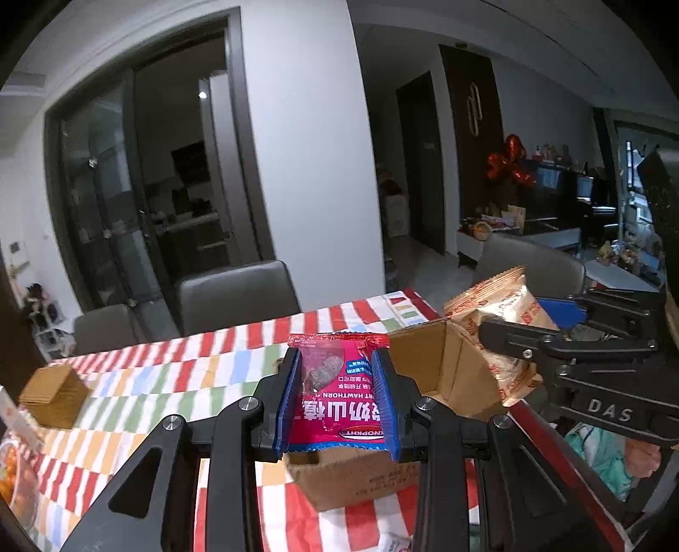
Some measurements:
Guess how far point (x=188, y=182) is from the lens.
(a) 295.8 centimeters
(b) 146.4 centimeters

a

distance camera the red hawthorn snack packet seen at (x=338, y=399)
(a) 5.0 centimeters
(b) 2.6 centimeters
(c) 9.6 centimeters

c

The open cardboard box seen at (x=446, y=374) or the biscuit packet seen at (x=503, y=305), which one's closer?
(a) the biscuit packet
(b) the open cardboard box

a

